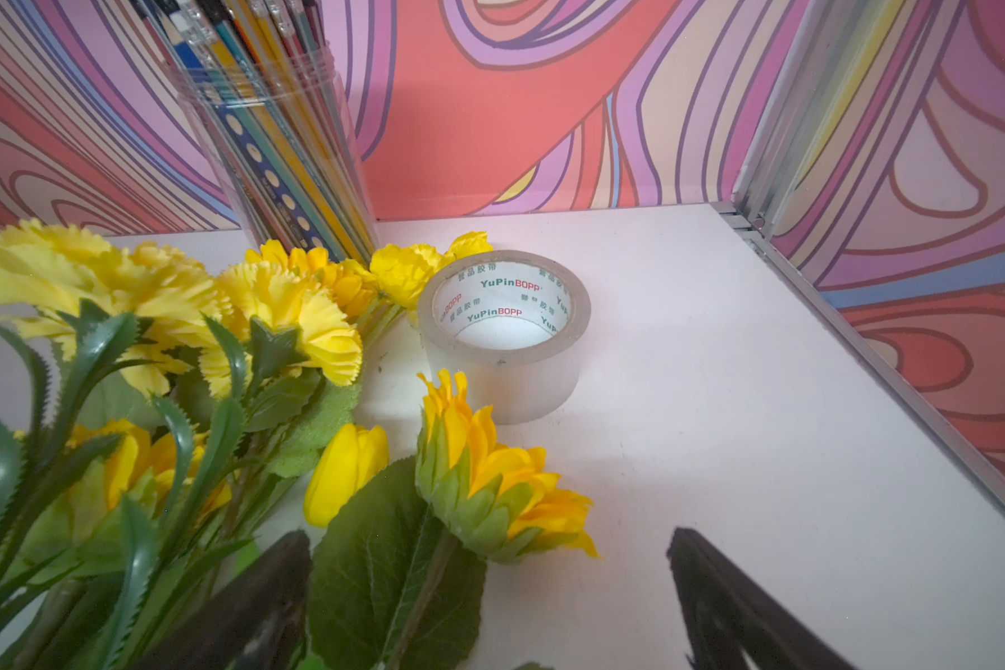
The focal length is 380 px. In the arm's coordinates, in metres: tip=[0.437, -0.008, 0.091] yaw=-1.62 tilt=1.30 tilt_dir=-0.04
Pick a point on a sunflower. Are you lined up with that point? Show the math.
Sunflower: at (497, 477)
Spot straight below the gripper: (497, 636)
Gap right in the picture ≈ 0.001 m
Gap up in the picture ≈ 0.028 m
Picture right, in the arm's axes = (cos(yaw), sin(yaw)) = (cos(-1.62), sin(-1.62)) = (-0.049, -0.999)
Picture up, in the arm's axes = (-sin(yaw), cos(yaw)) = (0.999, -0.049)
Move = gap right × picture right + gap up × picture up = 0.001 × (-0.049, -0.999) + 0.028 × (0.999, -0.049) = (0.028, -0.002) m
Target = tip + move = (0.437, -0.008) + (0.028, -0.002) = (0.465, -0.010) m
Length of the move = √(0.028² + (-0.002)²) = 0.028 m
Lined up (within 0.02 m)? 0.028 ≥ 0.02, so no
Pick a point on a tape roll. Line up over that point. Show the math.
Tape roll: at (503, 332)
Spot straight below the gripper: (497, 636)
Gap right in the picture ≈ 0.004 m
Gap up in the picture ≈ 0.159 m
Picture right, in the arm's axes = (cos(yaw), sin(yaw)) = (cos(-1.62), sin(-1.62)) = (-0.049, -0.999)
Picture up, in the arm's axes = (-sin(yaw), cos(yaw)) = (0.999, -0.049)
Move = gap right × picture right + gap up × picture up = 0.004 × (-0.049, -0.999) + 0.159 × (0.999, -0.049) = (0.159, -0.012) m
Target = tip + move = (0.437, -0.008) + (0.159, -0.012) = (0.596, -0.020) m
Length of the move = √(0.159² + (-0.012)²) = 0.159 m
Lined up to begin with (within 0.02 m)? 0.159 ≥ 0.02, so no
